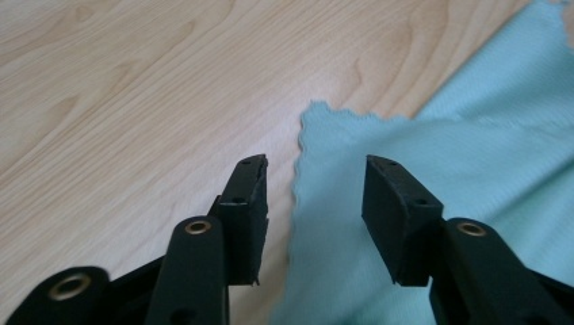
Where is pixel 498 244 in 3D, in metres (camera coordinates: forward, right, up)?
(0.062, 0.045, -0.017)

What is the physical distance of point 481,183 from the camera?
14.5cm

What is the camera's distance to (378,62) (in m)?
0.18

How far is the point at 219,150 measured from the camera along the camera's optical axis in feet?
0.50

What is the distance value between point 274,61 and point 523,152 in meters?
0.14

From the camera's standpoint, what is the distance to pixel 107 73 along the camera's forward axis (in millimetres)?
173

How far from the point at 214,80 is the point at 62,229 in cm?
10.7

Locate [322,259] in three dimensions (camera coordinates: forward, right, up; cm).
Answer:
(13.0, 1.6, -4.3)

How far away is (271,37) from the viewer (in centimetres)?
18.5

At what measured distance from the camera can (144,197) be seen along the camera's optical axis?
0.14 m

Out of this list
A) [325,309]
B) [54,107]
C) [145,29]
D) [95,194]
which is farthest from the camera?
[145,29]

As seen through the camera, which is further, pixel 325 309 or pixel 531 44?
pixel 531 44

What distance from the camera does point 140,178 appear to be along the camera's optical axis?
14.6cm

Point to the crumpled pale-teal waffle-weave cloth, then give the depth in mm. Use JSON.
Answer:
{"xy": [467, 156], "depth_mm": 151}

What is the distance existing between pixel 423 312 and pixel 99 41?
228mm

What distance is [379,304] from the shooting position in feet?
0.40

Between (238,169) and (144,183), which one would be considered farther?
(144,183)

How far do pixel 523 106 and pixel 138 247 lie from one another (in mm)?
214
